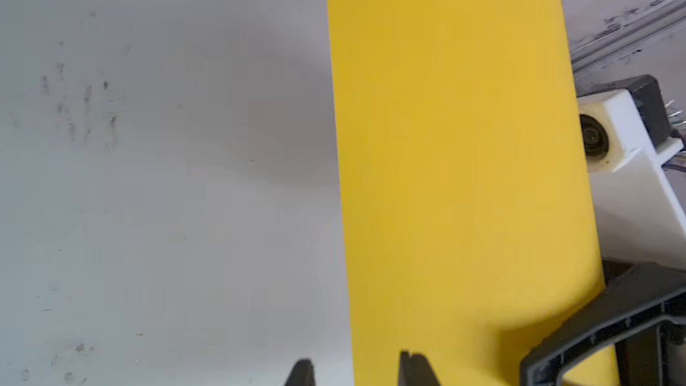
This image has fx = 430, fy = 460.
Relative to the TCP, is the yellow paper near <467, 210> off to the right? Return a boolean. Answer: True
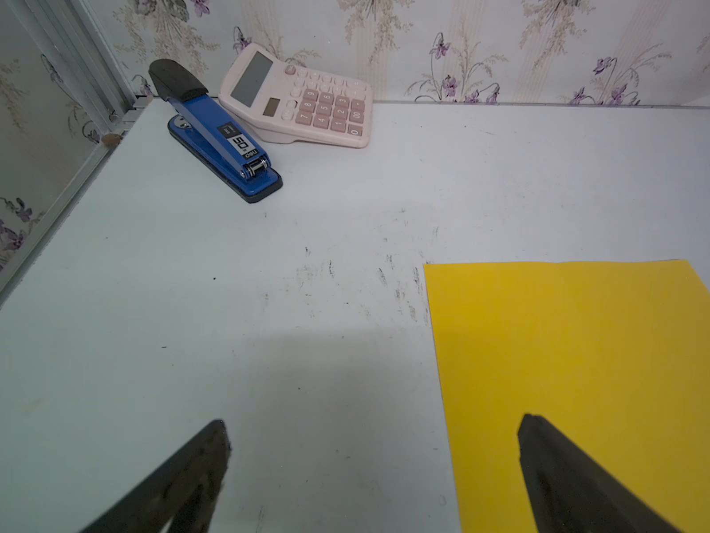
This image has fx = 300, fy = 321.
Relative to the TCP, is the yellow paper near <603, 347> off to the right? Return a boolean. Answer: True
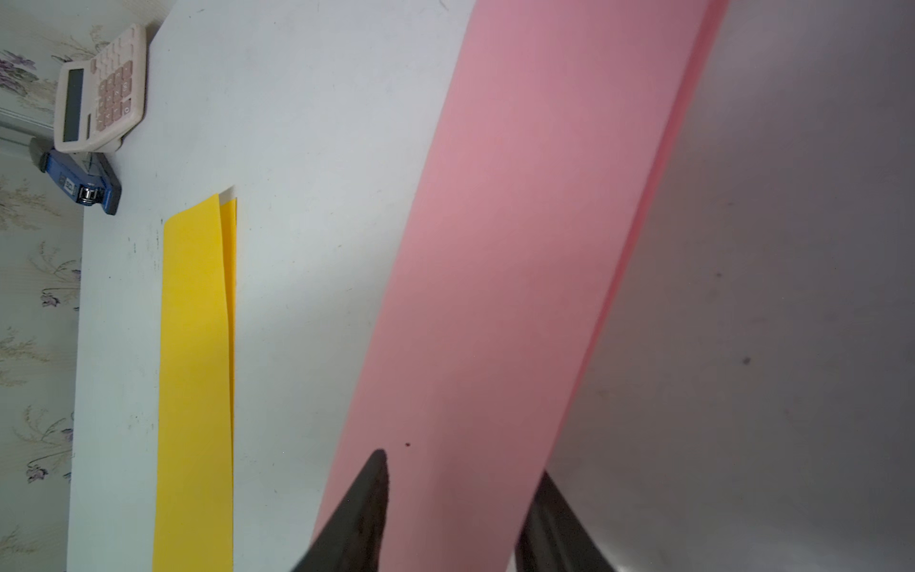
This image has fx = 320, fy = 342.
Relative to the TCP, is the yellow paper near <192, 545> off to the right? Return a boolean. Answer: False
